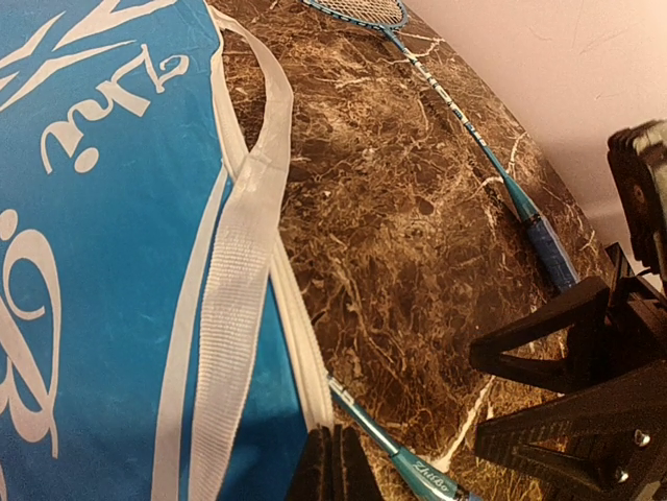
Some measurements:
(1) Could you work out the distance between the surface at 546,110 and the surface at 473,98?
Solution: Approx. 6.4 inches.
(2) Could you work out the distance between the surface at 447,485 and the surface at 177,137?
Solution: Approx. 9.3 inches.
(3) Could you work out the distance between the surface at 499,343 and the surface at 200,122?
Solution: Approx. 8.0 inches.
